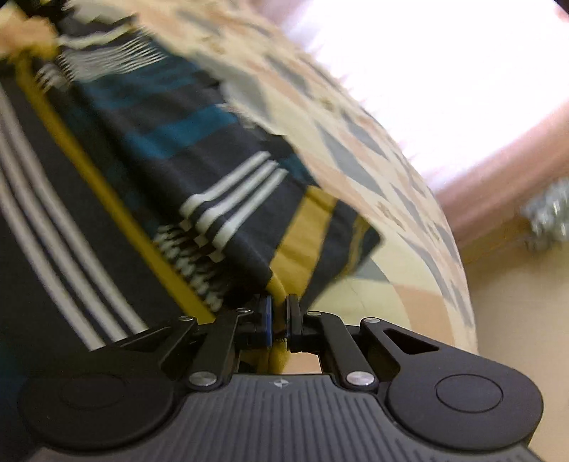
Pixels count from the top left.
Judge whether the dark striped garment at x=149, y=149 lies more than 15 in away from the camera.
no
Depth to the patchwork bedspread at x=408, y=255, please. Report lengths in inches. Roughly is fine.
14 in
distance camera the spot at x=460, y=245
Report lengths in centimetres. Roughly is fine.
158 cm
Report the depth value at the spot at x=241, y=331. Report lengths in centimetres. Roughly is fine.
9 cm
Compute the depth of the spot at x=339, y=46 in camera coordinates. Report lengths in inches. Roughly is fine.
49 in
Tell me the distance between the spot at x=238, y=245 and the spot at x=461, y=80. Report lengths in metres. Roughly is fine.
1.74 m
